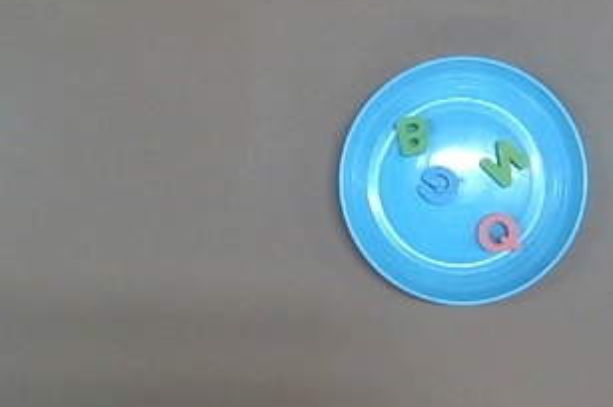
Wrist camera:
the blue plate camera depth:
0.632 m.
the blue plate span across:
0.196 m.
